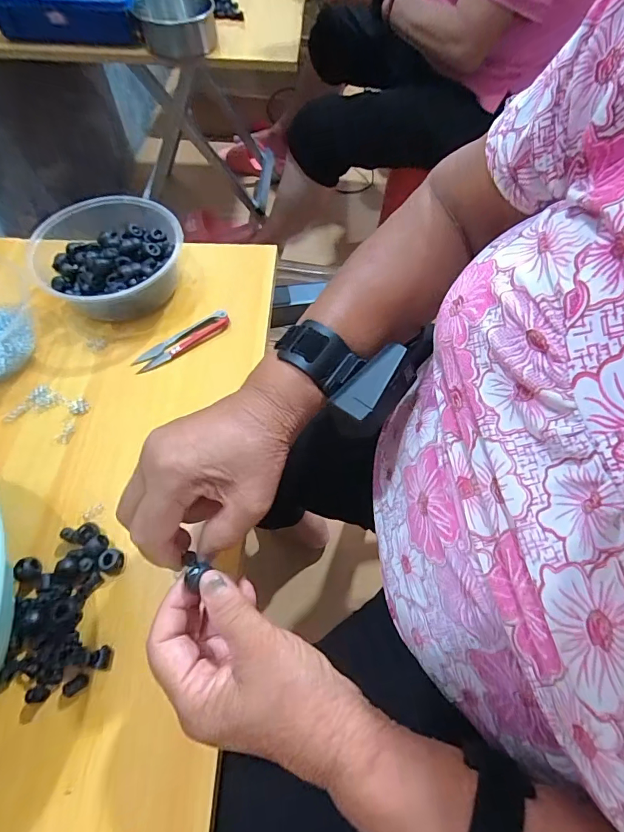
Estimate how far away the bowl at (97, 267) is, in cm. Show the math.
Edges: (29, 256), (179, 256)
Actual size: about 15.6 cm
Size in pixels = 179 - 29 = 150 px
Focal length: about 440 px
Depth = focal length * actual size / size in pixels = 440 * 15.6 / 150 = 45.8 cm
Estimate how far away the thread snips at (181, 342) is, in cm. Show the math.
Edges: (138, 369), (229, 319)
Actual size: about 10.4 cm
Size in pixels = sqrt((229 - 138)^2 + (369 - 319)^2) = 104 px
Depth = focal length * actual size / size in pixels = 440 * 10.4 / 104 = 44.0 cm
